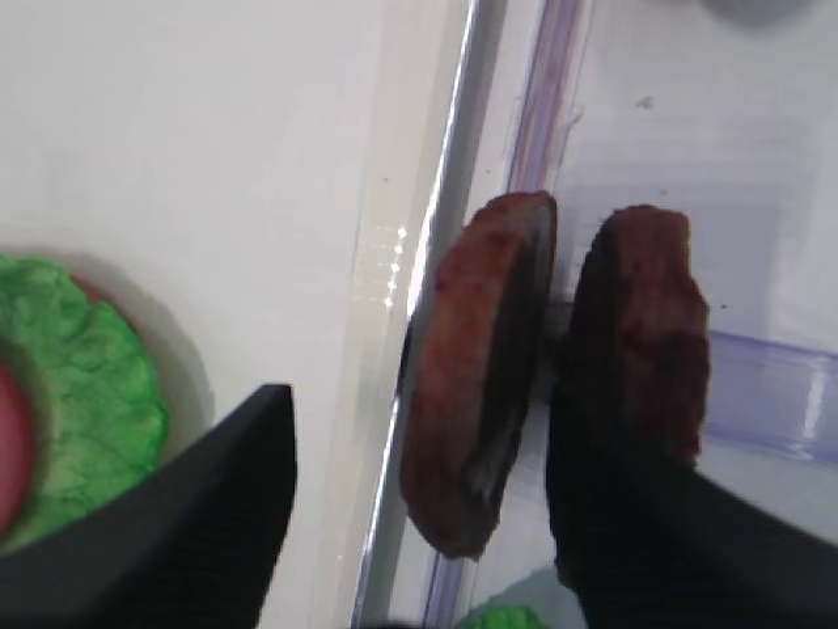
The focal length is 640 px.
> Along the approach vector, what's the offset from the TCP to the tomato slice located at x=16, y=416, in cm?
6.4 cm more.
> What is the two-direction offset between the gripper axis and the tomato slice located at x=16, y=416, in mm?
Go 122 mm to the left and 38 mm down.
